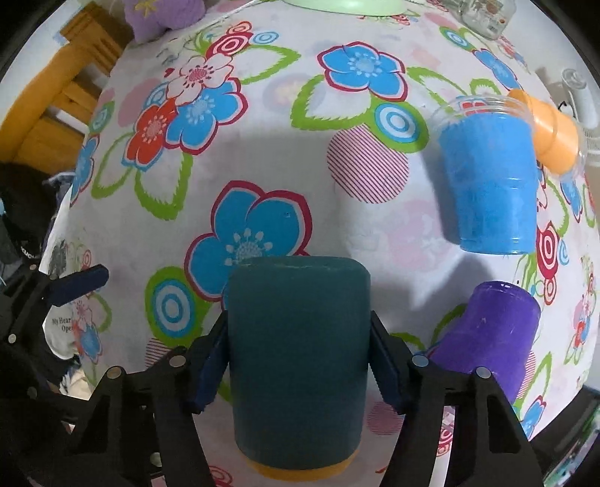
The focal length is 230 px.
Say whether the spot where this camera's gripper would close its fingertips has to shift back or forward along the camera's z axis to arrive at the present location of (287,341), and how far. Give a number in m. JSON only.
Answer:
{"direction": "back", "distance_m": 0.044}

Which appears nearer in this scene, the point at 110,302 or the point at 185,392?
the point at 185,392

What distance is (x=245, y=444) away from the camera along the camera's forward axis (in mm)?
82

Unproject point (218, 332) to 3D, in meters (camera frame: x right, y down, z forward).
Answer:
(-0.035, 0.034, 0.094)

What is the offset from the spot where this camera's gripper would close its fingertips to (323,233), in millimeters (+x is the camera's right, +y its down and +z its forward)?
(13, -50, 4)

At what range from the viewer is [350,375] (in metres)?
0.084

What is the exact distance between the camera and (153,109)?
0.153 meters

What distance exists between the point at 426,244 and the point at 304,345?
0.322 ft

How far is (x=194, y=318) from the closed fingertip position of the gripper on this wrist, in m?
0.069

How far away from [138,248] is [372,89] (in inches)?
8.54

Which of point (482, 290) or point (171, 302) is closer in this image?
point (482, 290)

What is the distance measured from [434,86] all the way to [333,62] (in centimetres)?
9.1

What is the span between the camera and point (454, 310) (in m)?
0.123

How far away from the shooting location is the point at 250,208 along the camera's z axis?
0.138 meters

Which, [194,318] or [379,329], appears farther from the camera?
[194,318]

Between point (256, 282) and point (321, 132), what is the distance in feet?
0.361

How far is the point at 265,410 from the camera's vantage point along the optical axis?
8.2 cm

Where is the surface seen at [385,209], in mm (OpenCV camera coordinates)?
(53, -28, 131)

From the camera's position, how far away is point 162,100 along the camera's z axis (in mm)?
153

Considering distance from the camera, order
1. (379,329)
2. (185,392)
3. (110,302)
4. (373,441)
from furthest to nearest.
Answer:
1. (110,302)
2. (373,441)
3. (379,329)
4. (185,392)

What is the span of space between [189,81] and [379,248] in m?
0.220

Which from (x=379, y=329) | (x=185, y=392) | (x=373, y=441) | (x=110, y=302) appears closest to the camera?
(x=185, y=392)

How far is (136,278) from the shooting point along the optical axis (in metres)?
0.142

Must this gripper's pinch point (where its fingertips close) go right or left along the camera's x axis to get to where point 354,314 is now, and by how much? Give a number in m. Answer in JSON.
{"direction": "right", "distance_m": 0.021}

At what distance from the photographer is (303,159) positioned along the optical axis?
138 mm

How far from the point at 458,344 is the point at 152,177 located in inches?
9.11

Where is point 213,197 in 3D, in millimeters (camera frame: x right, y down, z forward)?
(-56, -38, 141)
